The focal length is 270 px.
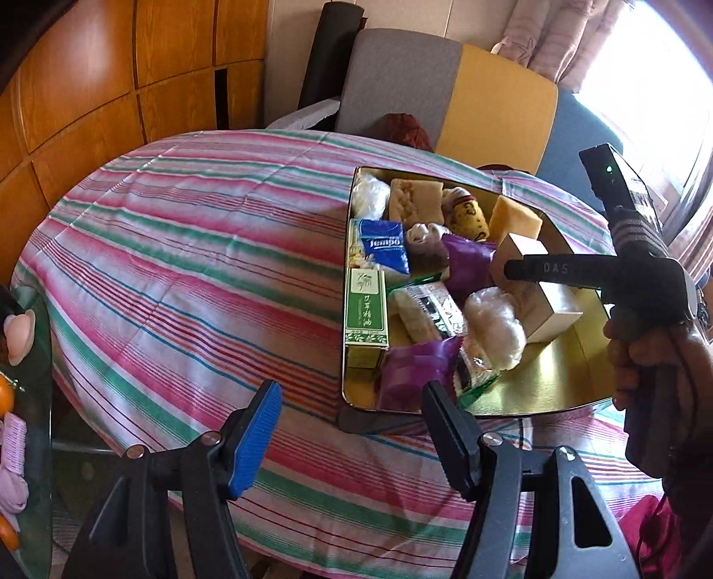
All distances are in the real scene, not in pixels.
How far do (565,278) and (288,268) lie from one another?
0.229 m

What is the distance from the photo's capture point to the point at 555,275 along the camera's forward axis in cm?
14.3

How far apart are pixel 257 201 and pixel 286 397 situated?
0.825 feet

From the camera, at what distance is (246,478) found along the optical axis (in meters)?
0.071

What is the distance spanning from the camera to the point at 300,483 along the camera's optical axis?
14.6 centimetres

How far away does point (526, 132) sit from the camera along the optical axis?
65.8cm

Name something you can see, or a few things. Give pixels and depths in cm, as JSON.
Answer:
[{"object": "gold tray", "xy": [553, 388], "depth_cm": 20.3}, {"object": "blue Tempo tissue pack", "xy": [383, 245], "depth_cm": 23.6}, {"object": "green box", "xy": [366, 307], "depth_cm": 18.9}, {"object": "striped tablecloth", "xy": [178, 250], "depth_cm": 25.5}]

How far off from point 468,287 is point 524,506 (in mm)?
195

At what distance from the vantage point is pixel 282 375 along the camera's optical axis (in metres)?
0.189

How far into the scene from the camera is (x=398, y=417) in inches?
5.19

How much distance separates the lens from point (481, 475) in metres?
0.063

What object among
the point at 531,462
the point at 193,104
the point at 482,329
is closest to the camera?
the point at 531,462

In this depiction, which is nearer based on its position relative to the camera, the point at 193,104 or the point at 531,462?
the point at 531,462

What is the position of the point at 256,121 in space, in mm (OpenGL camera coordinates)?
(-468, 937, -1058)

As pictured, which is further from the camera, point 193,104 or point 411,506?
point 193,104

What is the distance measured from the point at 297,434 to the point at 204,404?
0.069m

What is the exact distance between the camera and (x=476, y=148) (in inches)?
30.22

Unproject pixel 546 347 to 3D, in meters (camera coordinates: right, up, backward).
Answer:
(0.202, -0.037, -0.230)
